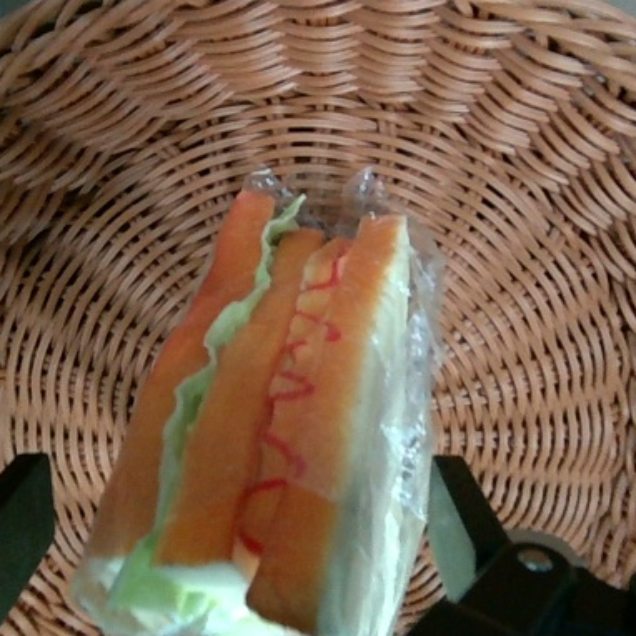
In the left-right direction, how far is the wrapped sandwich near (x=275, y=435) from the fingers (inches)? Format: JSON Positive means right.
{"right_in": 0.3}

